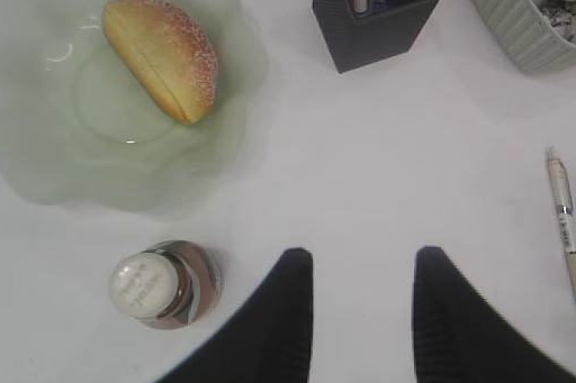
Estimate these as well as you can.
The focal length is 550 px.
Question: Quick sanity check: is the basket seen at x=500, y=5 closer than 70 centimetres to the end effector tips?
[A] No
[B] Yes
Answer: B

